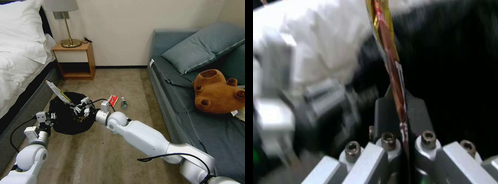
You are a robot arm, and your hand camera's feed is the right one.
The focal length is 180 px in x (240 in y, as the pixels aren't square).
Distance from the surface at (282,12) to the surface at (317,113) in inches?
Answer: Approx. 16.7 inches.
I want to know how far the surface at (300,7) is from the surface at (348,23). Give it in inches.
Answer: Approx. 5.4 inches.
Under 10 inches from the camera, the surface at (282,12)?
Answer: No.
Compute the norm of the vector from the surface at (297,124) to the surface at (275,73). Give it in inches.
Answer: Approx. 1.9 inches.
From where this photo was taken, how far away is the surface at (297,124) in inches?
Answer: Approx. 7.2 inches.
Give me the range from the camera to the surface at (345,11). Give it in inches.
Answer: Approx. 21.4 inches.
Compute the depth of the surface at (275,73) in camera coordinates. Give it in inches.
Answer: Approx. 7.5 inches.
